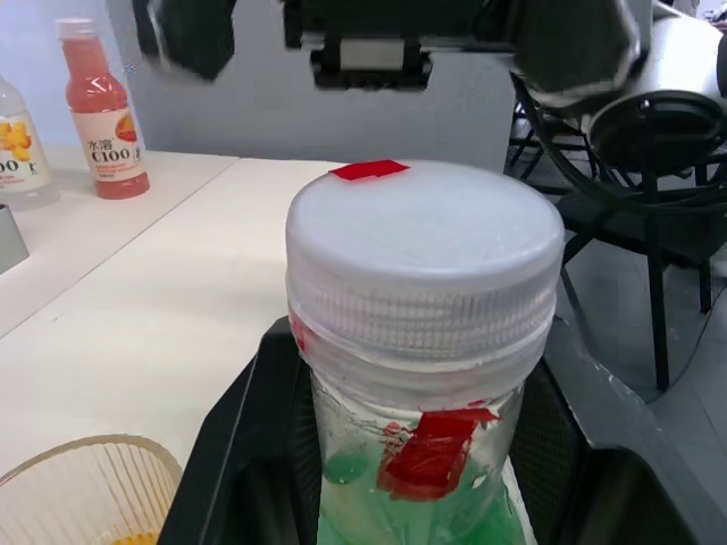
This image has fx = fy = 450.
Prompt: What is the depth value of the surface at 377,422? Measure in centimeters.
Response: Approx. 6.1cm

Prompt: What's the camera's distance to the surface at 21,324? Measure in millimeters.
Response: Approx. 342mm

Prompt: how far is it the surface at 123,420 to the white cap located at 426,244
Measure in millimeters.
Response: Approx. 275mm

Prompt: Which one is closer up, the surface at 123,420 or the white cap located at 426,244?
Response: The white cap located at 426,244

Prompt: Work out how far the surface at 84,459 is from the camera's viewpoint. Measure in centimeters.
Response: Approx. 15.4cm

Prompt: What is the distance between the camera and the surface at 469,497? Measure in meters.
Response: Approx. 0.068m

